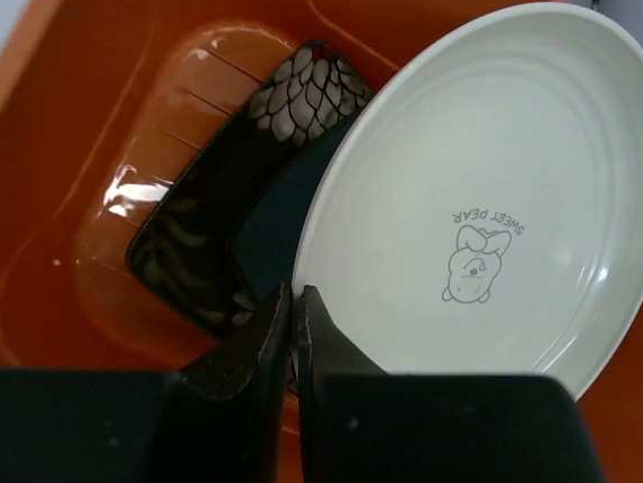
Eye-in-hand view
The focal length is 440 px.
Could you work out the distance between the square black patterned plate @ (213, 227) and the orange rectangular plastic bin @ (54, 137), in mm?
roughly 108 mm

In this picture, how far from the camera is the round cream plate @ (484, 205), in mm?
About 192 mm.

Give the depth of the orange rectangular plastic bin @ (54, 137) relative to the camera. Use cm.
19.3 cm or so.

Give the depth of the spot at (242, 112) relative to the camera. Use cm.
The depth is 27.1 cm.

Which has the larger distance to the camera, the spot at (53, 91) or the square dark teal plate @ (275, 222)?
The square dark teal plate @ (275, 222) is further away.

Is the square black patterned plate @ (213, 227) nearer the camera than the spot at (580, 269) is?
no

